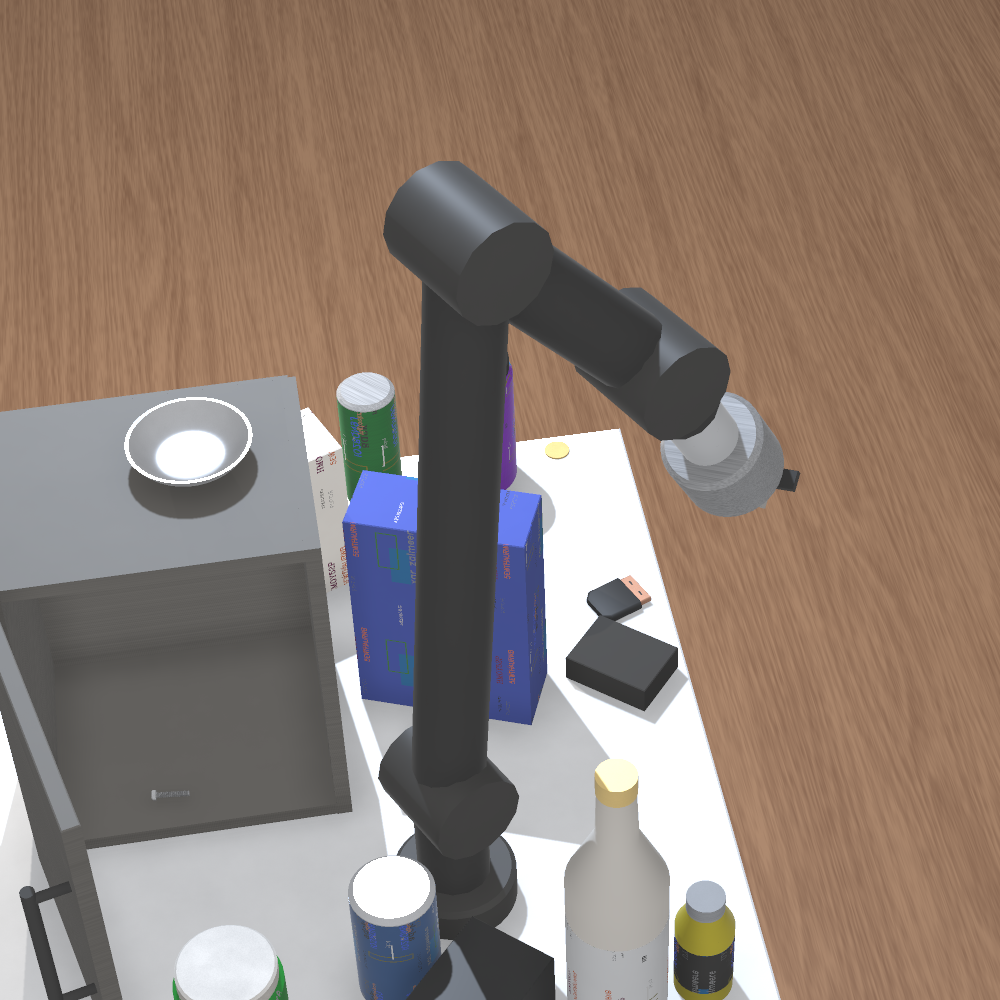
**Is the plug @ [617, 598] more than 10 feet from where the picture was taken? (yes/no)**
no

**Is the distance from the camera to the can @ [393, 926] smaller than the distance from the camera to point [52, 630]? (yes/no)**
yes

**How far from the camera would you say point [469, 195] is? Round it.**
5 feet

**point [443, 336] vs point [335, 479], which is further away**
point [335, 479]

**For the log: distance between point [761, 522] and the plug @ [617, 598]? Round it.**
4 feet

**Pick the farther one: the bottle @ [704, 944] or point [794, 853].**
point [794, 853]

**Find the distance between the bottle @ [704, 944] and point [469, 195]. Round it.**
2 feet

